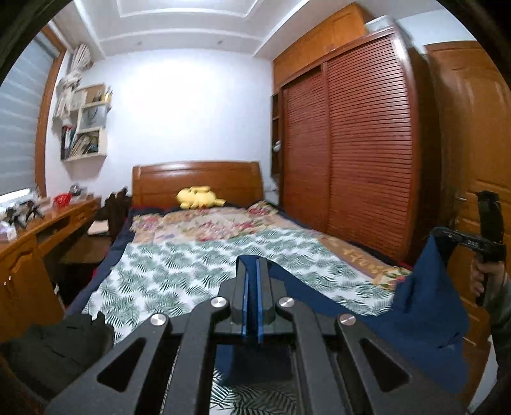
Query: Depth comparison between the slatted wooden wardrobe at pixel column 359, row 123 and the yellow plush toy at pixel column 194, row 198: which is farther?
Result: yellow plush toy
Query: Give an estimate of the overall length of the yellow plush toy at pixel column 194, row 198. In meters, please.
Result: 0.40
